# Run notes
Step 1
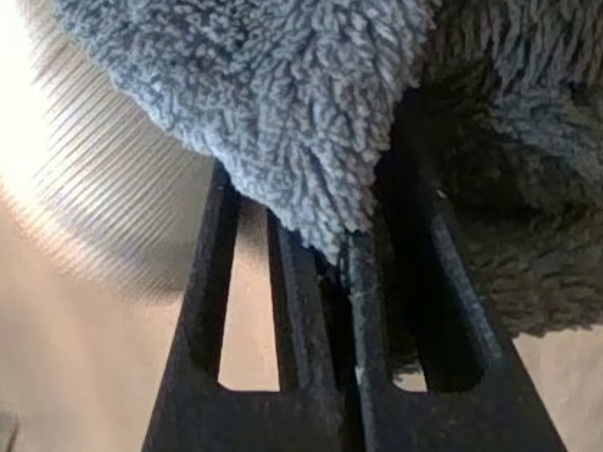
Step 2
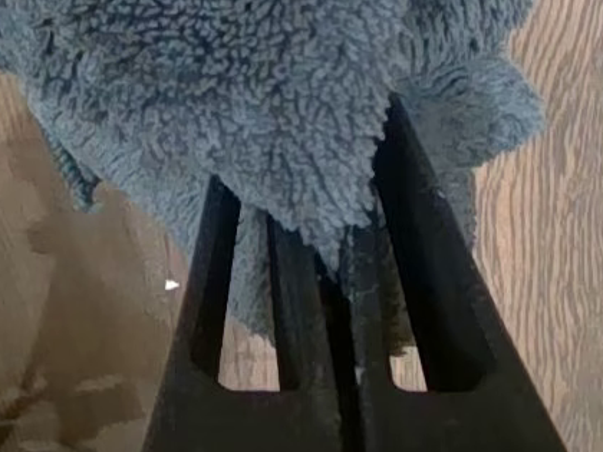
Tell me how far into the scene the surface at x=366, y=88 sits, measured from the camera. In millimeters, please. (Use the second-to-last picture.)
~94 mm
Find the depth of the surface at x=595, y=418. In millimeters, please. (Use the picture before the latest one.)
~321 mm
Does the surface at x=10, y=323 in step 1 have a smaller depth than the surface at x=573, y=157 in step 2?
no
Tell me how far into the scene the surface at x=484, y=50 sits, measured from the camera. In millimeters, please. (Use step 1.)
~114 mm
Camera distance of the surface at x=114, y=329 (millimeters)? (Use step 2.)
~528 mm
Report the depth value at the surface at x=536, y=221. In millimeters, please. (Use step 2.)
~504 mm
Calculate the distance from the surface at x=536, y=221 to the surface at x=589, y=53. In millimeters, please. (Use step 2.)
~95 mm
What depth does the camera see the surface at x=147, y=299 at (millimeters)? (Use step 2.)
~521 mm
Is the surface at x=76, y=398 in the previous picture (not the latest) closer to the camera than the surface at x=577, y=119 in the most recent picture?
no
